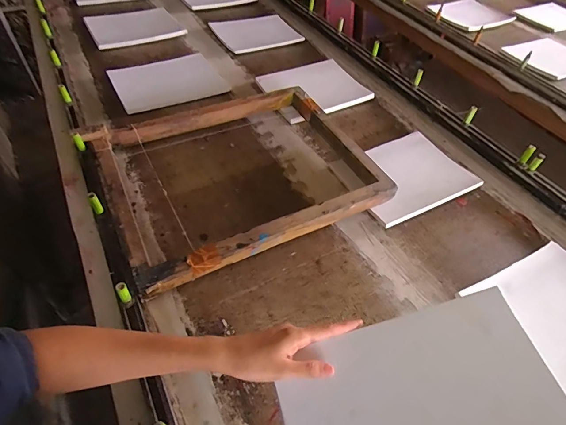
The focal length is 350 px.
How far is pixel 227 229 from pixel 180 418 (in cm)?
31.2

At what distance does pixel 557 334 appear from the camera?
550mm

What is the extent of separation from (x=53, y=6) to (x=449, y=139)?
134.4 centimetres

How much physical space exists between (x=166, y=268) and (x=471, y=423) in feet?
1.421

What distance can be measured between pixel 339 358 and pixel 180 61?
957 millimetres

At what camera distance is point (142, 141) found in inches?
30.31

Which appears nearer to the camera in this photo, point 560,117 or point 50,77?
point 50,77

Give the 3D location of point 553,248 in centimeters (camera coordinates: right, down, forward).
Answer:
(50.7, 6.7, 66.0)

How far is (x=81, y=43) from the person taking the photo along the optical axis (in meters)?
1.067

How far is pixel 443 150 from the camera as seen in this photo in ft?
2.832

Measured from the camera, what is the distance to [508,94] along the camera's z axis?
1.121 m

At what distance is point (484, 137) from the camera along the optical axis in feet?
2.829

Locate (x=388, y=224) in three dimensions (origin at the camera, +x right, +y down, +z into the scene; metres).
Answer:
(0.205, 0.023, 0.683)

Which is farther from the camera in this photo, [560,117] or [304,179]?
[560,117]

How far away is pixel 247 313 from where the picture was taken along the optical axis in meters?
0.560

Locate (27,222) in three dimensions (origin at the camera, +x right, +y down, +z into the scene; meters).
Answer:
(-0.841, 0.034, 1.160)

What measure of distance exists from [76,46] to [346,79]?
806 mm

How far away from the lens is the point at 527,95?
3.520 feet

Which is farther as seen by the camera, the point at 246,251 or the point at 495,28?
the point at 495,28

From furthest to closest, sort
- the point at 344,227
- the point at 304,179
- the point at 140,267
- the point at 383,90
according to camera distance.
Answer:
the point at 383,90 > the point at 304,179 > the point at 344,227 > the point at 140,267

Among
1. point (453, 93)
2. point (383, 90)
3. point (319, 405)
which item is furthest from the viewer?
point (453, 93)

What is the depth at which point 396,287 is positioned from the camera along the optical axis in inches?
23.45

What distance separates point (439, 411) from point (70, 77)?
3.533 feet
